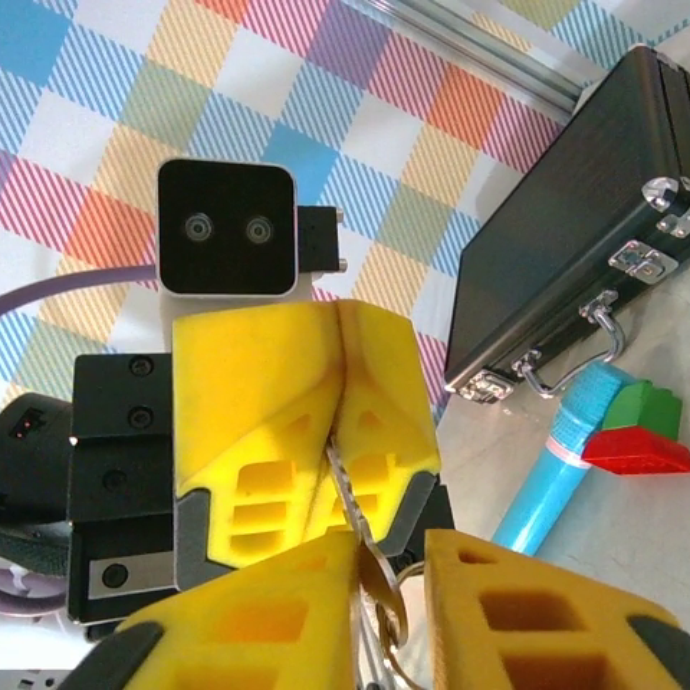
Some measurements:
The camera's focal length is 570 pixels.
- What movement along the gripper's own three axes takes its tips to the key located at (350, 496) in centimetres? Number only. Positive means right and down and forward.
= [-0.7, -0.7, 0.8]
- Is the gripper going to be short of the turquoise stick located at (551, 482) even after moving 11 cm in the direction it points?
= Yes
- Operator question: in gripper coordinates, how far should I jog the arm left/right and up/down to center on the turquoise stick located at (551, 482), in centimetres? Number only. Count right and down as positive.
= [11.7, 19.1]
